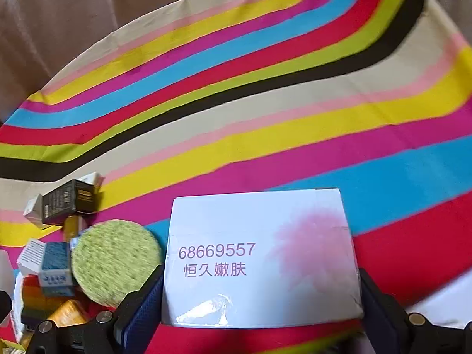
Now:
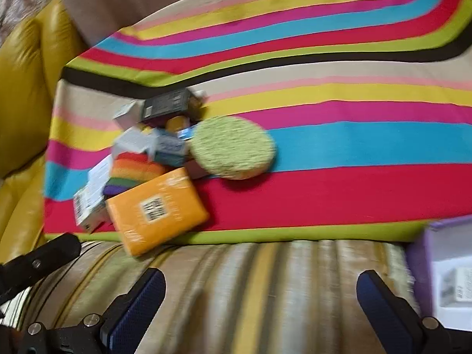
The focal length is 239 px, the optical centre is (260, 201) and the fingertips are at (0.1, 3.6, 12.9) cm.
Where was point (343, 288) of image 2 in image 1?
out of view
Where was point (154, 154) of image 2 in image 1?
[44, 289]
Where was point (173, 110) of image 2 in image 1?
[65, 210]
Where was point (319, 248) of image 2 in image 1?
out of view
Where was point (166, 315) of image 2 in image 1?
out of view
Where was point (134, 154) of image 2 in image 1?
[35, 277]
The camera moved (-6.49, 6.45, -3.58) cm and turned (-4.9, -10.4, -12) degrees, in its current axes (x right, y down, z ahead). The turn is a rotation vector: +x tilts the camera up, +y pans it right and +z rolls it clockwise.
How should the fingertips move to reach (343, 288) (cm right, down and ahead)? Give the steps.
In image 1: out of view, so can't triangulate
Estimated depth ≈ 12.5 cm
Right of the camera ≈ 4.8 cm
Down from the camera ≈ 5.0 cm
From the fingertips = (right, down, depth) - fingertips = (4.8, 5.0, 12.5) - (0.1, 3.6, 12.9) = (4.7, 1.4, -0.4) cm
Would closing now pinch that exact spot? maybe
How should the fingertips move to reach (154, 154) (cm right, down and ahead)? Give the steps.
In image 1: (44, 289)
Lens distortion: too large to triangulate
Estimated depth ≈ 18.8 cm
Right of the camera ≈ -9.0 cm
Down from the camera ≈ -4.1 cm
From the fingertips = (right, down, depth) - fingertips = (-9.0, -4.1, 18.8) - (0.1, 3.6, 12.9) = (-9.1, -7.7, 5.9) cm
Would closing now pinch that exact spot? no
